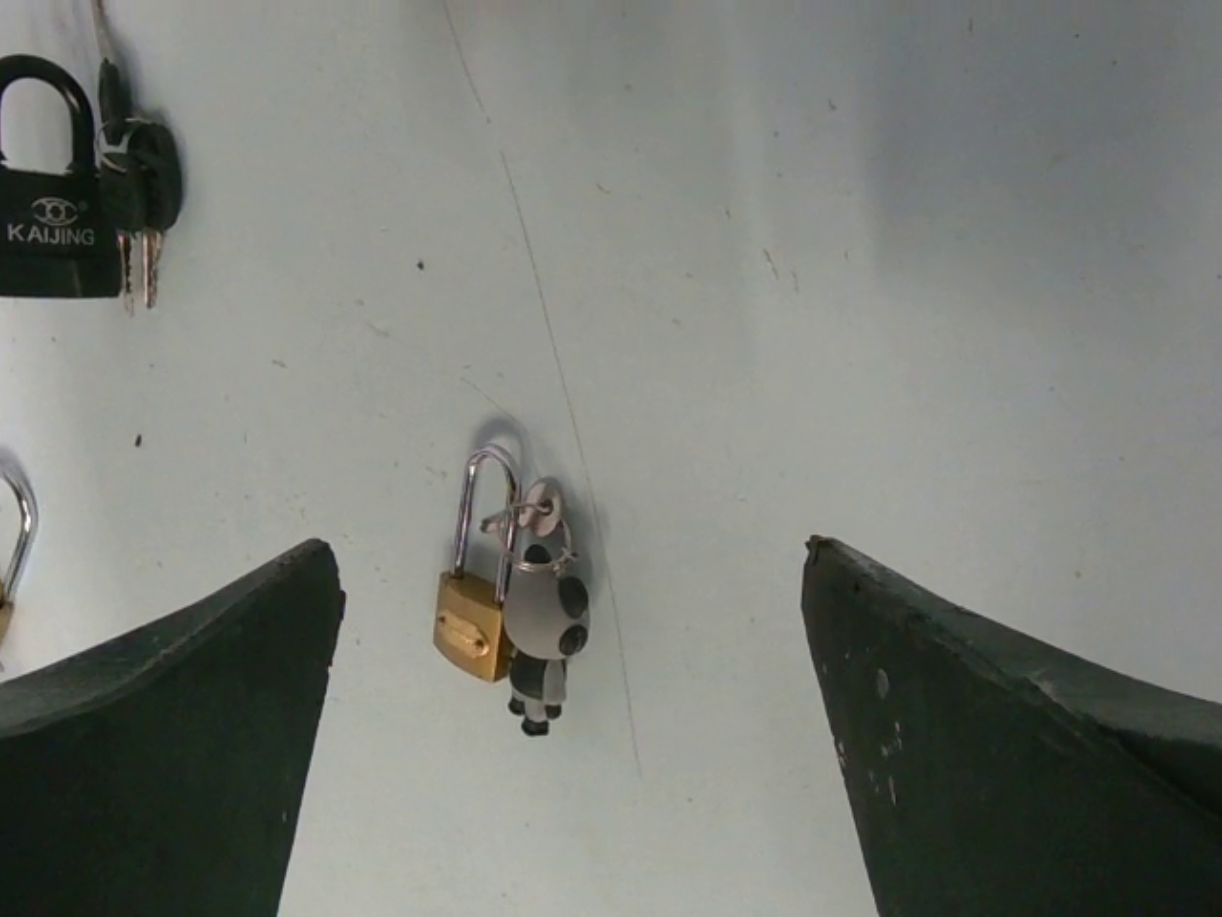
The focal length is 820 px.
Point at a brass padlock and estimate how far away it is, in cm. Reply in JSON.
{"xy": [468, 625], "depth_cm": 25.6}
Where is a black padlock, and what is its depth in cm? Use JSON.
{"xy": [35, 237], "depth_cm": 31.1}
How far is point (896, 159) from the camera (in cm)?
18.1
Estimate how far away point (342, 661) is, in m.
0.312
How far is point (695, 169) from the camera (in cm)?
20.5
